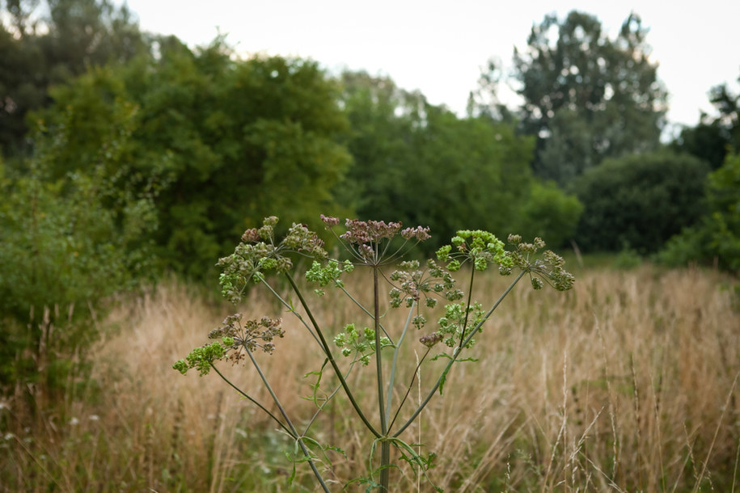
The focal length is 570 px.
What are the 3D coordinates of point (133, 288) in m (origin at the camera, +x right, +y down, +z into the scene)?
(-2.79, 0.50, 6.72)

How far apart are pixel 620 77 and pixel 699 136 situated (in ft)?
36.0

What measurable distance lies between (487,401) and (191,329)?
268 cm

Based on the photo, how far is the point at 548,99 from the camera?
104 feet

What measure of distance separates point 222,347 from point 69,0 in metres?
31.4

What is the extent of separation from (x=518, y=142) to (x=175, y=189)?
35.4ft

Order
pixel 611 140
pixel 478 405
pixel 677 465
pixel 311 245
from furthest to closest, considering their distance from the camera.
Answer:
pixel 611 140 > pixel 677 465 > pixel 478 405 > pixel 311 245

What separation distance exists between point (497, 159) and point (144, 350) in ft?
42.0

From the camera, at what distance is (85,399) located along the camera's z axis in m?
3.70

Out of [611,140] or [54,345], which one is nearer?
[54,345]

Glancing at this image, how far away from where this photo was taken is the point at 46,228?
14.2 ft

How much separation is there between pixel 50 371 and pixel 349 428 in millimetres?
2127

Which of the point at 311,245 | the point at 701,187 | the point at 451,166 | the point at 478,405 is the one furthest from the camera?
the point at 701,187

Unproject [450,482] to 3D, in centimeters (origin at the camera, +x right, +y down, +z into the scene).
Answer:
(43, 127, 304)

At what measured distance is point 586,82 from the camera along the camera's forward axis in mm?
31406

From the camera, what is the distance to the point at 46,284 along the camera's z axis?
4.00m

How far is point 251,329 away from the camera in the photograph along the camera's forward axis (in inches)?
44.8

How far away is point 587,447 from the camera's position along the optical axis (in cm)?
338

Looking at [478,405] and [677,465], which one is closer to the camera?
[478,405]

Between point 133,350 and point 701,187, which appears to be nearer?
point 133,350

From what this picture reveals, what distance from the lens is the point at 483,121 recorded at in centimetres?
1672

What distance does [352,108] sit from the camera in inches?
587

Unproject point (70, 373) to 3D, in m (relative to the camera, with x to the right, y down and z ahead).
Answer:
(-2.08, 0.89, 3.95)
